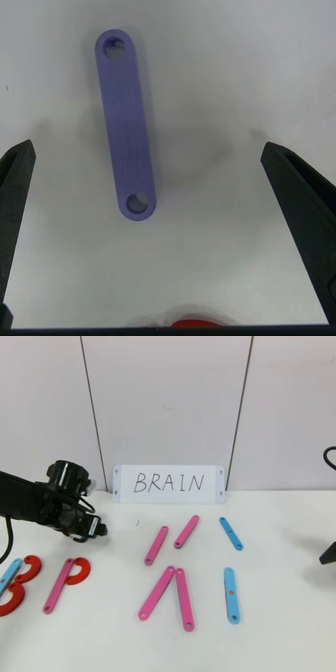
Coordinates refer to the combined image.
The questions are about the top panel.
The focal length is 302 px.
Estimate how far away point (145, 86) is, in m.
0.143
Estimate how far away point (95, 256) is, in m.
0.152
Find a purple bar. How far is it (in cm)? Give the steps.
Location: (125, 126)
Edges: (112, 29), (140, 221)
Apparent size = √((140 - 112)² + (221 - 29)²) = 194 px
True size ≈ 8.8 cm
Distance from the camera = focal length × true size / apparent size = 302 × 8.8 / 194 = 13.7 cm
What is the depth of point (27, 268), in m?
0.157
